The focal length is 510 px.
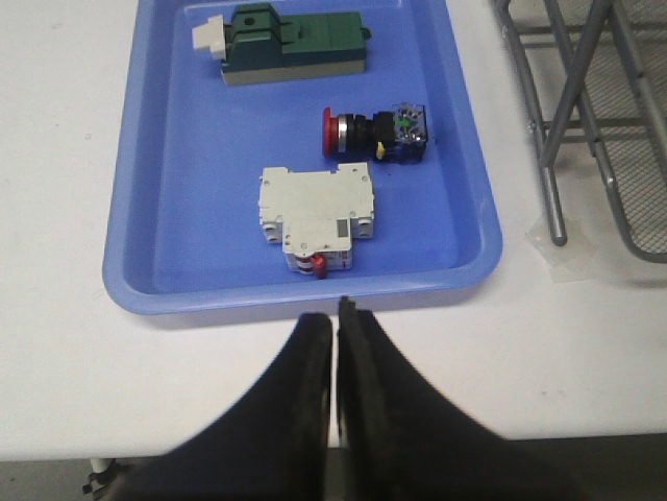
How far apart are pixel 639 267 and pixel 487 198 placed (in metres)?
0.116

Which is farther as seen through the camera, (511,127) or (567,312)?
(511,127)

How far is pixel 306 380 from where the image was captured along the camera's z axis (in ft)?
0.284

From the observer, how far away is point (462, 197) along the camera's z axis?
0.357 meters

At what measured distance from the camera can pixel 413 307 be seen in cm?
34.4

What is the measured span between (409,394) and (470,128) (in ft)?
1.047

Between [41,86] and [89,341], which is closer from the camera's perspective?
[89,341]

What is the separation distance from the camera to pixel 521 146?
0.399m

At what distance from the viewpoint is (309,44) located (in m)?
0.410

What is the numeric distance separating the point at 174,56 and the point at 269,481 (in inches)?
17.74

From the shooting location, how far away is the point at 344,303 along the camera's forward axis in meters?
0.127

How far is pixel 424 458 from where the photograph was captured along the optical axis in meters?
0.061

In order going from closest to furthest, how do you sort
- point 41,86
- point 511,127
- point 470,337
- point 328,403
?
1. point 328,403
2. point 470,337
3. point 511,127
4. point 41,86

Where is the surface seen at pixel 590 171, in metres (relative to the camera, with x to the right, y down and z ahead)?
(0.192, -0.042, 0.387)

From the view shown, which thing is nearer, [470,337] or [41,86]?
[470,337]

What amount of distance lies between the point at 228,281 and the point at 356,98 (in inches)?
7.23

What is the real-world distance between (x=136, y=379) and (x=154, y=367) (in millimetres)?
13

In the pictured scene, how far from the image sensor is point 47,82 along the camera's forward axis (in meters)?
0.446

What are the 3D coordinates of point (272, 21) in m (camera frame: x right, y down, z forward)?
(-0.049, -0.162, 0.405)

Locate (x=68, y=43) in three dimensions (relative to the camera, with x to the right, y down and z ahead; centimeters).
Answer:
(-24.1, -16.6, 46.7)

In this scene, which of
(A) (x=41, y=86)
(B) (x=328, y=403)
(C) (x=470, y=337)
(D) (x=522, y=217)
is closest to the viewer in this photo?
(B) (x=328, y=403)

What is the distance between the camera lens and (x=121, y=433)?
0.320m

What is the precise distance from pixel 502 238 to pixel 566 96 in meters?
0.102
